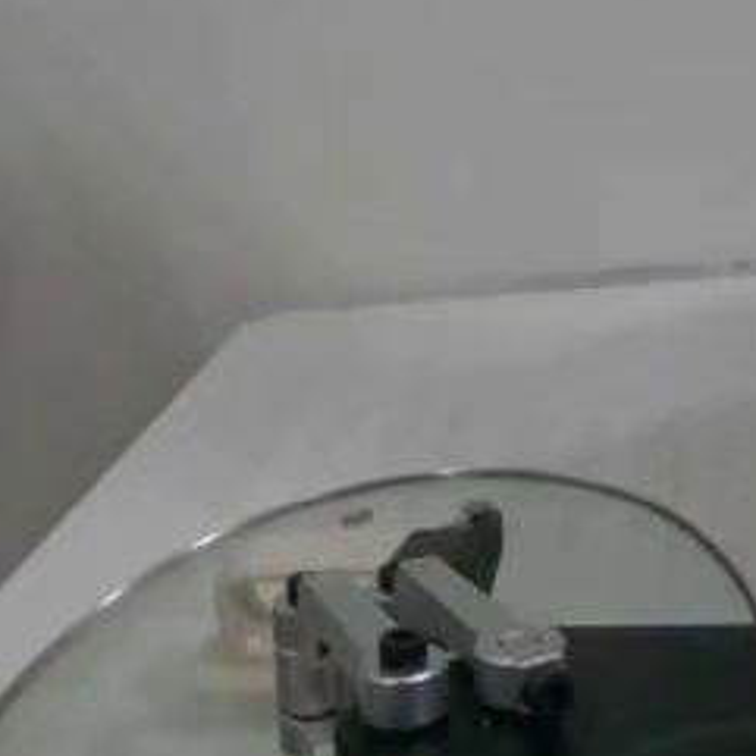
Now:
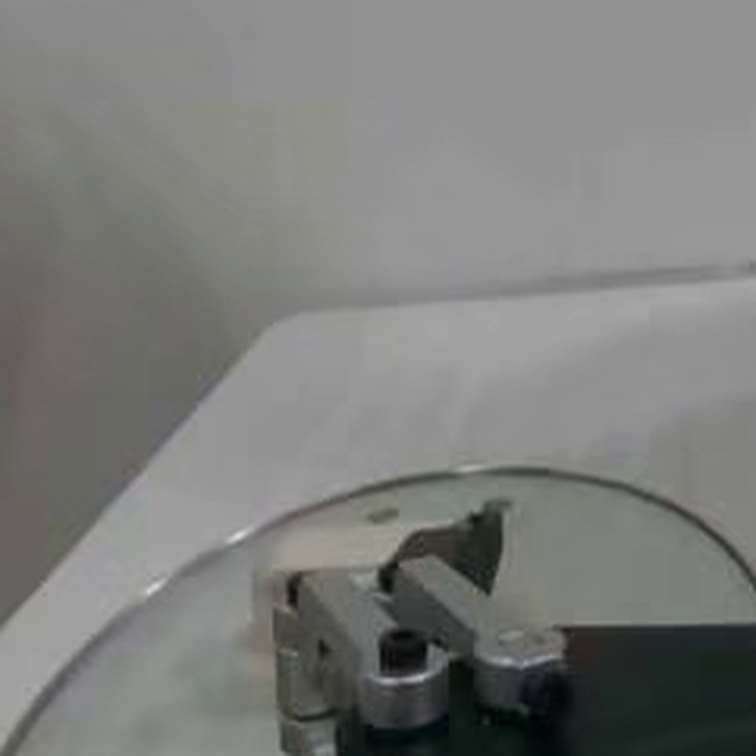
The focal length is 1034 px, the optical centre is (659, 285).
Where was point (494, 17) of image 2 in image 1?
[476, 8]
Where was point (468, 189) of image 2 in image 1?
[450, 185]
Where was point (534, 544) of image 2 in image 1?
[525, 546]
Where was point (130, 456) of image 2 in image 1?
[100, 459]
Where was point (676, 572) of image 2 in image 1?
[663, 574]
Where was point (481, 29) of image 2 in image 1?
[463, 21]
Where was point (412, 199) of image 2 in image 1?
[392, 195]
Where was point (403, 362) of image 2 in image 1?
[381, 361]
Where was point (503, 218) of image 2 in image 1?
[485, 214]
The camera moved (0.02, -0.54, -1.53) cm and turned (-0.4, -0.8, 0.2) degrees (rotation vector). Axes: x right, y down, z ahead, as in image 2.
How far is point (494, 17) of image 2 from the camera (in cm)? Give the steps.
Match in image 1: (476, 8)
Lens distortion: small
Without the rotation = (476, 8) rotated by (0.4, 0.8, -0.2) degrees = (490, 2)
Shift in y = 2 − 17 = -15 px
Pixels from centre = 2 − 285 = -283 px
Depth = (focal length × move down − pixels from centre × move ahead) / shift = (1034 × (-0.54) − (-283) × (-1.53)) / (-15) = (-558.36 − 432.99) / (-15) = -991.35 / (-15) = 66.1 cm
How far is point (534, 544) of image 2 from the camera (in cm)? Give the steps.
Match in image 1: (525, 546)
Lens distortion: small
Without the rotation = (525, 546) rotated by (0.4, 0.8, -0.2) degrees = (541, 538)
Shift in x = 541 − 534 = 7 px, too small to triangulate
Depth ≈ 45.3 cm
